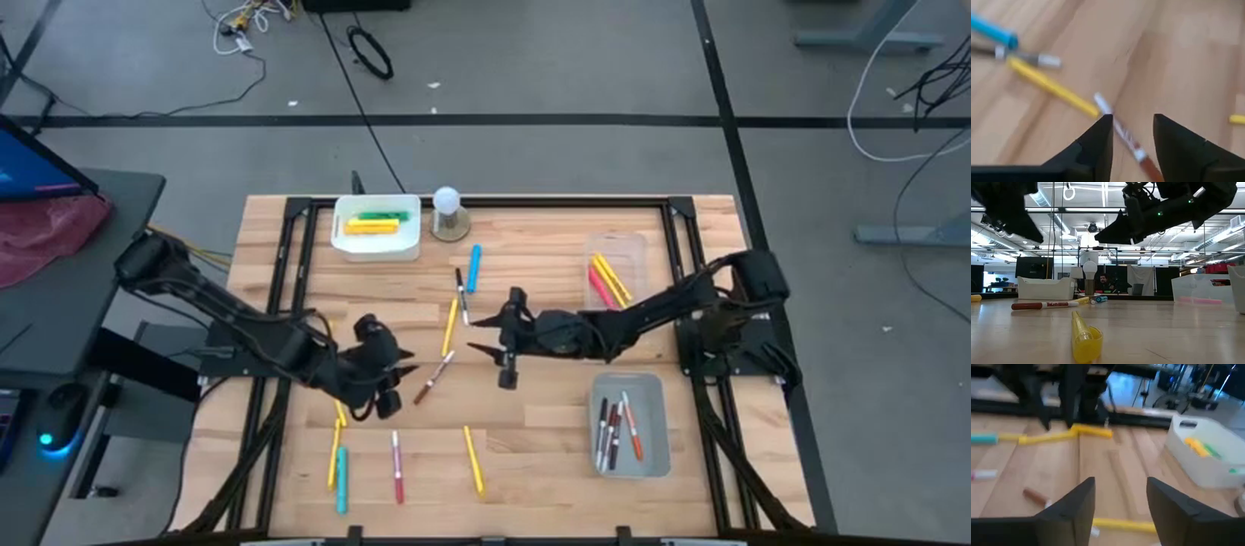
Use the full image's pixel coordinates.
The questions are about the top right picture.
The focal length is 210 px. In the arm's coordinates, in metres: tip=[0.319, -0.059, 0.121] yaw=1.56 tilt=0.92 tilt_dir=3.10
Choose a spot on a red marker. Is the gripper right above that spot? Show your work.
Red marker: pixel (1130, 147)
Spot straight below the gripper: (1120, 174)
Gap right in the picture ~ 0.012 m
Gap up in the picture ~ 0.028 m
Picture right, in the arm's axes = (cos(yaw), sin(yaw)) = (cos(1.56), sin(1.56)) = (0.011, 1.000)
Picture up, in the arm's axes = (-sin(yaw), cos(yaw)) = (-1.000, 0.011)
Move = gap right * picture right + gap up * picture up = 0.012 * (0.011, 1.000) + 0.028 * (-1.000, 0.011) = (-0.028, 0.012) m
Target = tip + move = (0.319, -0.059) + (-0.028, 0.012) = (0.291, -0.047) m
Distance to move = sqrt((-0.028)**2 + 0.012**2) = 0.030 m
Lined up (within 0.02 m)? 0.030 >= 0.02, so no
